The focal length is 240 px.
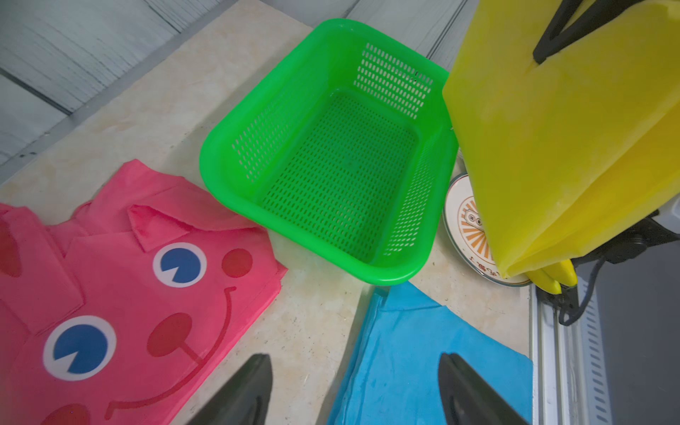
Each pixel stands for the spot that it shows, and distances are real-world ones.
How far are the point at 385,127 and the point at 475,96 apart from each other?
0.191 metres

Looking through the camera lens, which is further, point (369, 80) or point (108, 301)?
point (369, 80)

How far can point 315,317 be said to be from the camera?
29.2cm

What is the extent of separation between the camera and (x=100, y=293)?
237 millimetres

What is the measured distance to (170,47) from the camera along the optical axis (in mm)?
403

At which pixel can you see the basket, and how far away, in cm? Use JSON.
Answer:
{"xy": [258, 146], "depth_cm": 30.7}

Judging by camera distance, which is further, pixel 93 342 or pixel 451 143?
pixel 451 143

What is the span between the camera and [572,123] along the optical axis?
168mm

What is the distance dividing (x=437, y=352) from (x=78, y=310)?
38.2cm

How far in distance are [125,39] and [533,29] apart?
527 mm

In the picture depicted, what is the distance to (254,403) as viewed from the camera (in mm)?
77

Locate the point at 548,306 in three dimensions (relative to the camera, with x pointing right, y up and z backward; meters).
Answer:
(0.321, -0.125, -0.378)

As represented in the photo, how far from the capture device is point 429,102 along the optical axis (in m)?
0.409

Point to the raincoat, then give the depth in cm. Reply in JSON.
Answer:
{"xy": [551, 146], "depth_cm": 18.1}

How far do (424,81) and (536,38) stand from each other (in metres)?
0.213

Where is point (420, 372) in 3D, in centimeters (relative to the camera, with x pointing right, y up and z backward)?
(8.7, -16.4, -28.0)

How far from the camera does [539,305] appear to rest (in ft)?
1.232

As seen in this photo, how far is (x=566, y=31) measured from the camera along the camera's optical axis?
0.174m

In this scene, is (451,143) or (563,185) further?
(451,143)
